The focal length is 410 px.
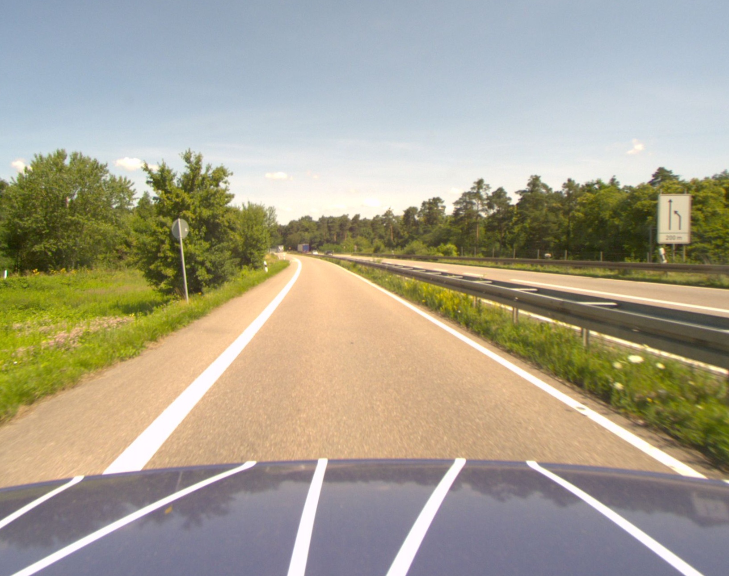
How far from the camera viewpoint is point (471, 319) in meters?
8.85

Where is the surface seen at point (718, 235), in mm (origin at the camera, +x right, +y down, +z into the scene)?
(50037, -7749, 63644)

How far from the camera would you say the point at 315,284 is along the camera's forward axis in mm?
20349

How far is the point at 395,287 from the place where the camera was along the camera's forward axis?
1583cm

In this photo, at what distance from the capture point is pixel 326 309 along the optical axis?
11.9 m

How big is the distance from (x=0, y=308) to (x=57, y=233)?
31368 millimetres

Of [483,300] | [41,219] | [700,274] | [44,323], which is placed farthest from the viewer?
[41,219]

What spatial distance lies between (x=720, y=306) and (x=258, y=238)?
29205 millimetres

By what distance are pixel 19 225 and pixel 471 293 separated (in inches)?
2094

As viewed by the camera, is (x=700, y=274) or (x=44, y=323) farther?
(x=44, y=323)

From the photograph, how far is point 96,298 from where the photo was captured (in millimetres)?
22822

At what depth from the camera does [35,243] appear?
145 ft

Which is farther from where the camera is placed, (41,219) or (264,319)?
(41,219)

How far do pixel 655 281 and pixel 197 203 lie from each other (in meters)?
18.8

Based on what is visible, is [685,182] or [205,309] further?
[685,182]

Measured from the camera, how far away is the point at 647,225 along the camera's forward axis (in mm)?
70117

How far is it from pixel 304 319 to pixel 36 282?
101 feet

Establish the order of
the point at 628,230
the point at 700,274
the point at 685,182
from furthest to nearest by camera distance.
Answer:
the point at 628,230
the point at 685,182
the point at 700,274

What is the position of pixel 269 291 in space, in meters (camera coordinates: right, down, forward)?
(-4.27, 0.13, 17.49)

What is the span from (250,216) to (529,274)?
21.1 metres

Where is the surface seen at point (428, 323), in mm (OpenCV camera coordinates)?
(1345, 761, 9382)

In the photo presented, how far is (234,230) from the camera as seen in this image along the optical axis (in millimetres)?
18615

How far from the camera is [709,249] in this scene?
63.1m
